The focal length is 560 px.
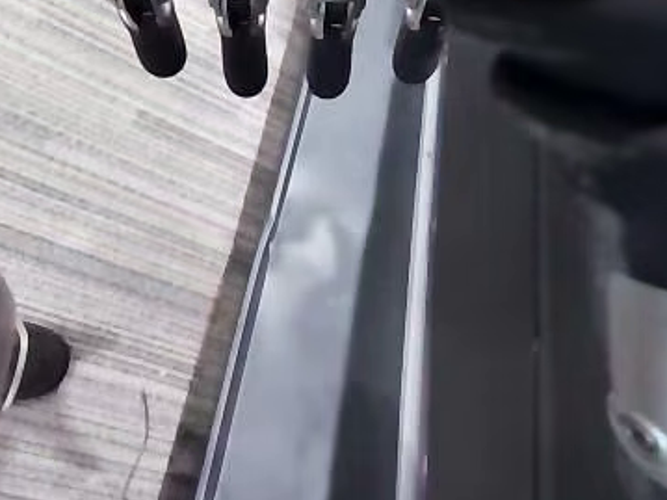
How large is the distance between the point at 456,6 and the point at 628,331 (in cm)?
4.7

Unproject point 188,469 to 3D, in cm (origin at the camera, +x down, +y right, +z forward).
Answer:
(20.3, -13.4, 53.0)

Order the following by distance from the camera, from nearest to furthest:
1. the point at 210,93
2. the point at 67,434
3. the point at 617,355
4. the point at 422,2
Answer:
the point at 617,355
the point at 422,2
the point at 67,434
the point at 210,93

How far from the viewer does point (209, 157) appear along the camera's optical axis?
0.625 metres

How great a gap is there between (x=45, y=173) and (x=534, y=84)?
56.0 cm

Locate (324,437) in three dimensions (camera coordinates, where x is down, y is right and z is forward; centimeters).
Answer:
(15.2, -0.7, 46.8)

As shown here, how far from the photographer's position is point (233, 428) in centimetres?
43.5

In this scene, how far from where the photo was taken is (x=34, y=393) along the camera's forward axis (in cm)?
46.5

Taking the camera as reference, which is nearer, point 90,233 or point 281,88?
point 90,233

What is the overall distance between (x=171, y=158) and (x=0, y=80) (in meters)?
0.179

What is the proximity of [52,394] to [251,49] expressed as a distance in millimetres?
435

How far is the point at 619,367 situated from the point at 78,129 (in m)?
0.580

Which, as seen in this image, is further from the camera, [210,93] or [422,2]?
[210,93]

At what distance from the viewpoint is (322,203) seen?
0.530m

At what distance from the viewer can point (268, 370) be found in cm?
46.1

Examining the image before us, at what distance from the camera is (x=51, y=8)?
1.897 feet

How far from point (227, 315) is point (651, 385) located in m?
0.529

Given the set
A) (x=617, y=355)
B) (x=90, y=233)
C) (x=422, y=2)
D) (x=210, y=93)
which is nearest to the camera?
(x=617, y=355)

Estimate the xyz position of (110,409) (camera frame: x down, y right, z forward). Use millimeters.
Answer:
(144, -200, 509)

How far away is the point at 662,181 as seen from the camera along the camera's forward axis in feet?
0.192

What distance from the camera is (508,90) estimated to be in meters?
0.068

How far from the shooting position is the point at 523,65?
0.064m

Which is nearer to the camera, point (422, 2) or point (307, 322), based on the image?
point (422, 2)
